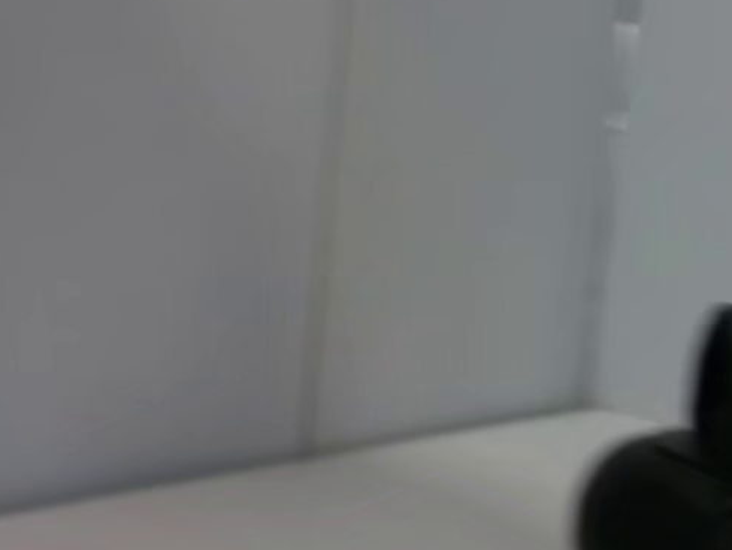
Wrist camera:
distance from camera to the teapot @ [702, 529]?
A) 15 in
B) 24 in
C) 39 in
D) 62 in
A)
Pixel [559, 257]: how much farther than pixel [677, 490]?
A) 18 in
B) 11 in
A)
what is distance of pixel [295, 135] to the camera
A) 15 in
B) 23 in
B)
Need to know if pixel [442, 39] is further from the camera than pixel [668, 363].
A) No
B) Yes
A)
